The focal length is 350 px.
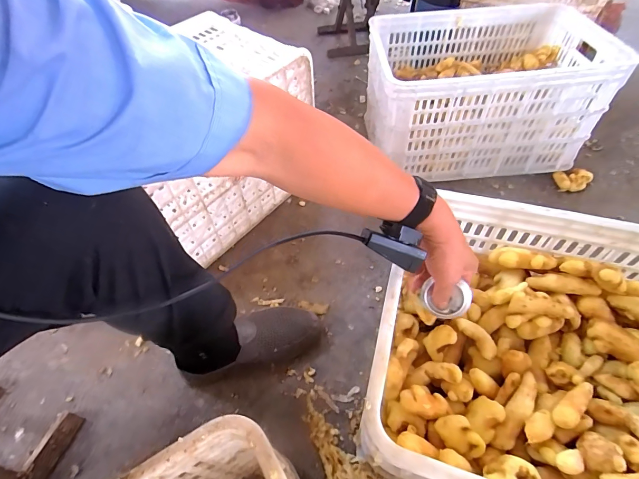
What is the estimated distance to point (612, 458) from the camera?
359mm

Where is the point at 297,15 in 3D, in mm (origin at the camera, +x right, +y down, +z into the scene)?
(-106, -1077, 1633)

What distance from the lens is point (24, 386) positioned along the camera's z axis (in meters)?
0.647

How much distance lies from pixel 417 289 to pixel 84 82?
439mm

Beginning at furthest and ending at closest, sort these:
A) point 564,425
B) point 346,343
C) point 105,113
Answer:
point 346,343, point 564,425, point 105,113

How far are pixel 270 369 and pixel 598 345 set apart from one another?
509mm

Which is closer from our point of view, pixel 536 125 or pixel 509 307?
pixel 509 307

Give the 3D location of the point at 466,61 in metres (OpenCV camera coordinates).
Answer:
(0.435, -0.528, 1.005)

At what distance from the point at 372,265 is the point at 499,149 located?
1.484 ft

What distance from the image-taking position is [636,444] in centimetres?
37.4

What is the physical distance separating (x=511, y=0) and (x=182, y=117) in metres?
1.126

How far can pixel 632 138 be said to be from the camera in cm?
97.8

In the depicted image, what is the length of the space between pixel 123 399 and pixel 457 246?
627 mm

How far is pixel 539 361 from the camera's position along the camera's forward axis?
1.558 ft

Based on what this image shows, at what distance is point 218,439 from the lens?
0.331 m

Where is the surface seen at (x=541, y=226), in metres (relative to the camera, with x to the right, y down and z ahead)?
(0.314, -0.019, 0.485)

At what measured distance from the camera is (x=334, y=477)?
1.737 feet

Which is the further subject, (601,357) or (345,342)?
(345,342)

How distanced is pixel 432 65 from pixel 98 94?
3.357 ft

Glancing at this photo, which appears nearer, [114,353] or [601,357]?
[601,357]

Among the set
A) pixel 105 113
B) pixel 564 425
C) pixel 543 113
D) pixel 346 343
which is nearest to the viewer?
pixel 105 113

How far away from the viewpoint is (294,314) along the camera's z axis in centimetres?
65.5

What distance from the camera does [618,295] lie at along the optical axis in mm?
471
